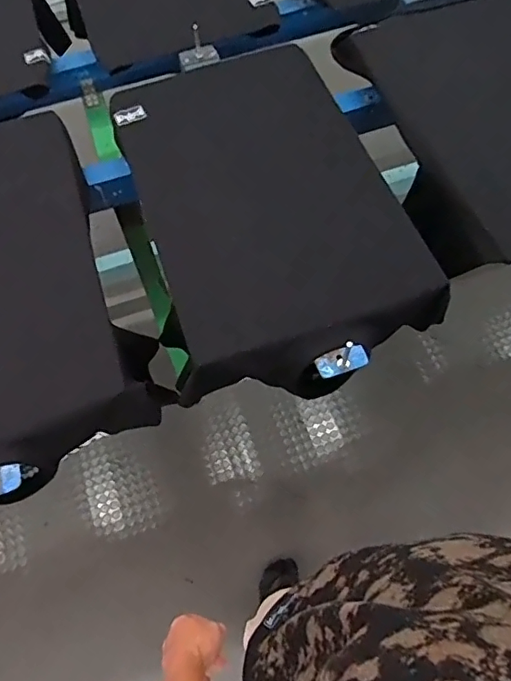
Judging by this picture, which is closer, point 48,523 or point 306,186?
point 306,186

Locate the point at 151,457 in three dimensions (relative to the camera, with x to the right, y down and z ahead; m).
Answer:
(-0.308, 0.346, 1.519)

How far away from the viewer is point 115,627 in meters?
1.396

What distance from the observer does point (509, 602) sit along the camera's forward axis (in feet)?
0.932

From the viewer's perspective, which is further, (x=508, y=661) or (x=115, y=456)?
(x=115, y=456)

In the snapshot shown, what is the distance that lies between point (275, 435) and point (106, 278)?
0.672 meters

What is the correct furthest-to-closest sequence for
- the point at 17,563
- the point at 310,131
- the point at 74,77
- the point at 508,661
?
the point at 17,563
the point at 74,77
the point at 310,131
the point at 508,661

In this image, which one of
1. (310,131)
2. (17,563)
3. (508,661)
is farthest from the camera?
(17,563)

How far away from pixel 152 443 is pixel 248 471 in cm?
30.1

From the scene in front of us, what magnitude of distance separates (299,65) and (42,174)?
565 mm

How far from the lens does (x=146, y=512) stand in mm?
1431

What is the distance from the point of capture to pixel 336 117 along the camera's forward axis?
93.2 cm

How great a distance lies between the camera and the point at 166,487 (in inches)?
57.85

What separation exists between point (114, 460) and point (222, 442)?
32.1 centimetres

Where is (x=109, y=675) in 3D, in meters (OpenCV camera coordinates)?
(-0.382, 0.877, 1.345)

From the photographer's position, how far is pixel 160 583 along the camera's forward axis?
1416 mm

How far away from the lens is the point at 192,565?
141.2 centimetres

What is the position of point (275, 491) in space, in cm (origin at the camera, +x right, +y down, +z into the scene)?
(5.4, 41.4, 140.6)

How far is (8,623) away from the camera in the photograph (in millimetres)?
1381

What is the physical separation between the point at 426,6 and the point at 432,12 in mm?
18

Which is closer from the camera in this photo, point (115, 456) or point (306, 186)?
point (306, 186)

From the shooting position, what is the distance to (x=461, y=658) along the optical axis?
0.782ft

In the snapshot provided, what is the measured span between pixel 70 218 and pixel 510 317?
135.4cm
